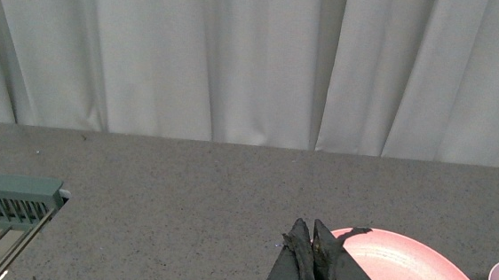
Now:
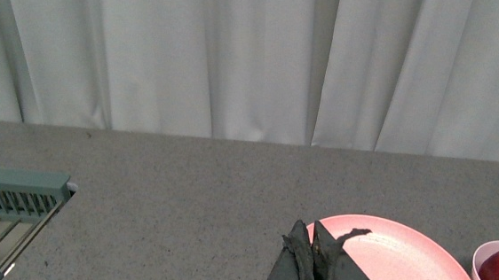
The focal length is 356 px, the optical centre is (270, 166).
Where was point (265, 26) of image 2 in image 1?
[268, 25]
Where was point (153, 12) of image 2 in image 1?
[150, 11]
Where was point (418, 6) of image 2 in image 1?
[430, 6]
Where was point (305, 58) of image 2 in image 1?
[310, 59]
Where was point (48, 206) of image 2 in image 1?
[40, 212]
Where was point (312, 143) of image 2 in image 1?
[316, 148]
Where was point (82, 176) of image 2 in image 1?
[75, 182]
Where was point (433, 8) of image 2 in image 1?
[446, 8]
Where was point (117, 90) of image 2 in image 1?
[113, 92]
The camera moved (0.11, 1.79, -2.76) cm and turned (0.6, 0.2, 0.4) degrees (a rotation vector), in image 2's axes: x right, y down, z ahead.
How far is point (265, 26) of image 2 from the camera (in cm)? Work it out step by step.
Match in image 1: (268, 25)
Lens distortion: small
Without the rotation = (268, 25) rotated by (-0.6, -0.2, -0.4) degrees = (266, 29)
Disparity in y = 29 - 26 = 3 px, too small to triangulate
Estimated depth: about 61.1 cm
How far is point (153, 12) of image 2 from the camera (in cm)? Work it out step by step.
Match in image 1: (150, 11)
Lens distortion: small
Without the rotation = (150, 11) rotated by (-0.6, -0.2, -0.4) degrees = (148, 16)
Disparity in x = 148 - 153 = -5 px, too small to triangulate
Estimated depth: about 61.1 cm
